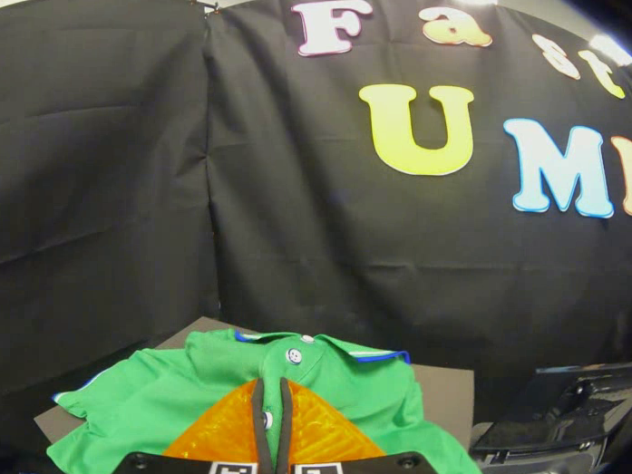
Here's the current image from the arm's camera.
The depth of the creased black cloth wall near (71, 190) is 491 mm.
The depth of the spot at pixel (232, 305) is 901 mm.
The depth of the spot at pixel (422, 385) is 264 mm.
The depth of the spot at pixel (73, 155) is 483 mm.
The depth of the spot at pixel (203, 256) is 812 mm.
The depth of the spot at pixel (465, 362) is 770 mm.
